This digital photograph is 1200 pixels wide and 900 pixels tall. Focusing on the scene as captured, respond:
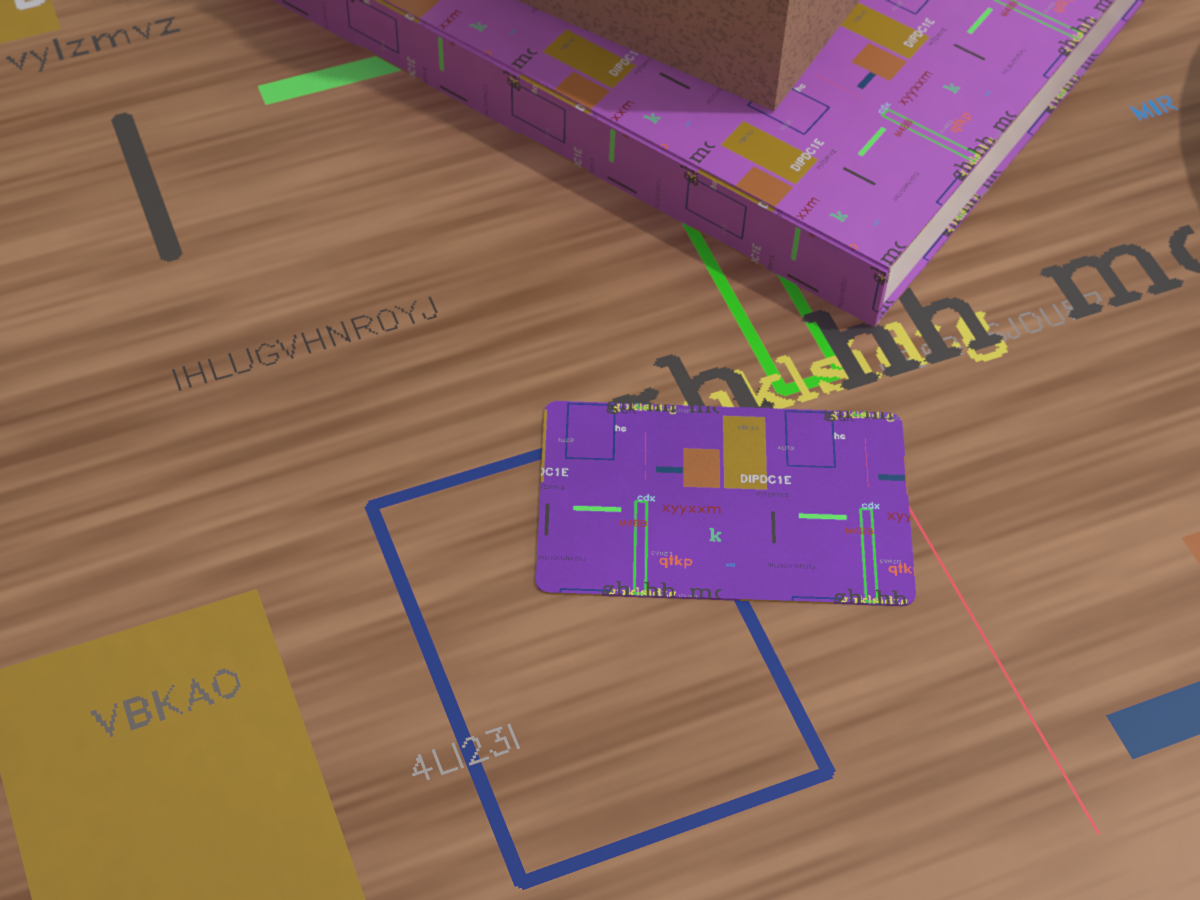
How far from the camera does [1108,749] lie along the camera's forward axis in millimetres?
434

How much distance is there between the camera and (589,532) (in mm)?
462

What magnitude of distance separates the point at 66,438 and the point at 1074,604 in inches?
9.34

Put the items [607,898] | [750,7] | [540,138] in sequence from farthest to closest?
[540,138]
[750,7]
[607,898]

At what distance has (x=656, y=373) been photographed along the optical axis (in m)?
0.49

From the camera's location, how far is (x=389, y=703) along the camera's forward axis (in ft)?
1.43

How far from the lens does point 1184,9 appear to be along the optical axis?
0.57m

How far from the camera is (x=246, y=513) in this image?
0.46 meters

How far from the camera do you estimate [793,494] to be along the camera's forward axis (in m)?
0.47

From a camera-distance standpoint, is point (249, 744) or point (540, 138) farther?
point (540, 138)

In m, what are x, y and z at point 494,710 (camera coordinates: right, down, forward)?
(-0.023, 0.056, 0.435)

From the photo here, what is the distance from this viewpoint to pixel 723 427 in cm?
48.0

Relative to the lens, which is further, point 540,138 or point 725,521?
point 540,138

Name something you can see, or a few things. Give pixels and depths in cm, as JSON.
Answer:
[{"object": "card", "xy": [724, 504], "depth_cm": 46.7}]

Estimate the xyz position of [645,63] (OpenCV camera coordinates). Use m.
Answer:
(0.012, -0.100, 0.522)

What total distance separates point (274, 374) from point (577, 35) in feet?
0.40

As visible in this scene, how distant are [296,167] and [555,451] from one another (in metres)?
0.11

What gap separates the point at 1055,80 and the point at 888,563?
15.9 centimetres
